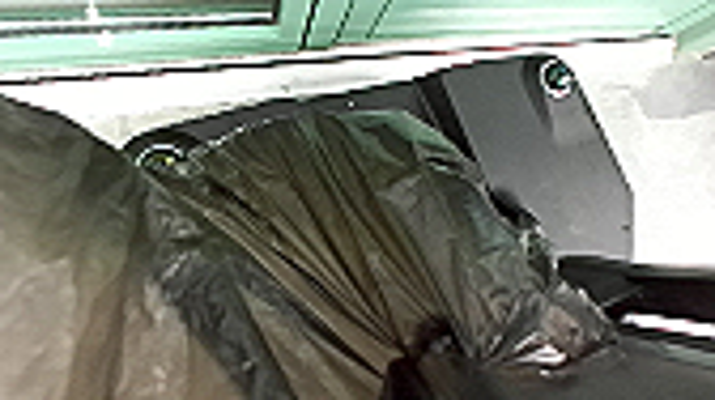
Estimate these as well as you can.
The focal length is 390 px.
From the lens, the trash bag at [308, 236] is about 15.1 cm away.
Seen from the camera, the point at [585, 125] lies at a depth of 59.8 cm.
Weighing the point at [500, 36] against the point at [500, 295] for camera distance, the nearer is the point at [500, 295].
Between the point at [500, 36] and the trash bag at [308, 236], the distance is 95.0 cm.
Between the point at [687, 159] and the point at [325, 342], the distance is 132.2 cm.
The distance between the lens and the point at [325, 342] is 12.6 cm.
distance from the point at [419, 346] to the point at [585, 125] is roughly 60.4 cm
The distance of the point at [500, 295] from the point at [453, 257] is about 1.9 cm.
